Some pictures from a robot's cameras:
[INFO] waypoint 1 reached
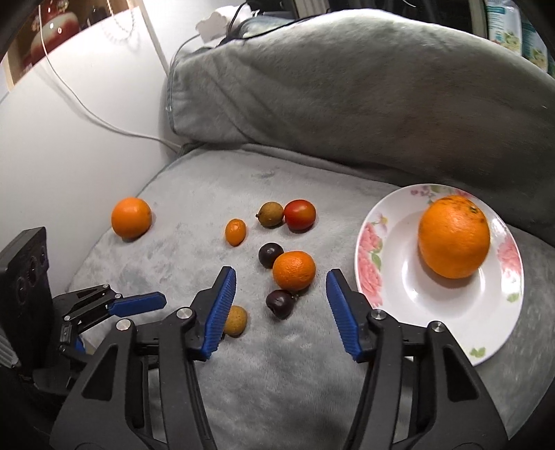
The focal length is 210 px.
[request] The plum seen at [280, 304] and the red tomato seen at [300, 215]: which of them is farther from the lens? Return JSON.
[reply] {"estimate": "red tomato"}
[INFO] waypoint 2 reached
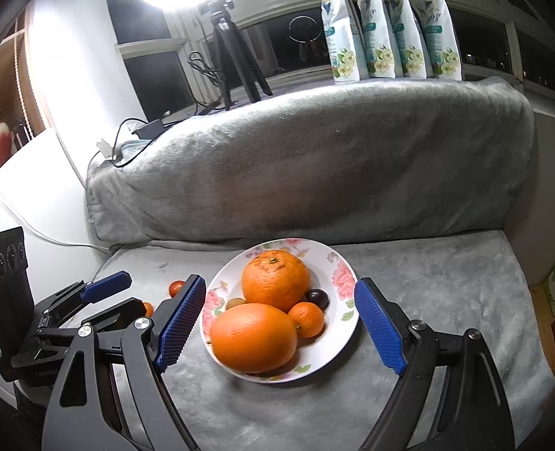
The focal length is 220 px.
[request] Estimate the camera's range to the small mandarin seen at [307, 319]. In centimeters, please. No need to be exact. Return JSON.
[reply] {"estimate_cm": 19}
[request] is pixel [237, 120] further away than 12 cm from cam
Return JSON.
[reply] {"estimate": true}
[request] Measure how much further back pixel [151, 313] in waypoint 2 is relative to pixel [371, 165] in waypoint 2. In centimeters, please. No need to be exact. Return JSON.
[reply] {"estimate_cm": 7}
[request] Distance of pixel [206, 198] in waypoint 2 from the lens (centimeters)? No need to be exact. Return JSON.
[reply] {"estimate_cm": 28}
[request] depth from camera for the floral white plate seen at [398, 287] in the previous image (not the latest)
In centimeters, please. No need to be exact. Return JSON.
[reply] {"estimate_cm": 15}
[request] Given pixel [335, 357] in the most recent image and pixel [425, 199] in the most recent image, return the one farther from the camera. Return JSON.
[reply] {"estimate": "pixel [425, 199] in the most recent image"}
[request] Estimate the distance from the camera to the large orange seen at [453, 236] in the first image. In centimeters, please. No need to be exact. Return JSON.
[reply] {"estimate_cm": 12}
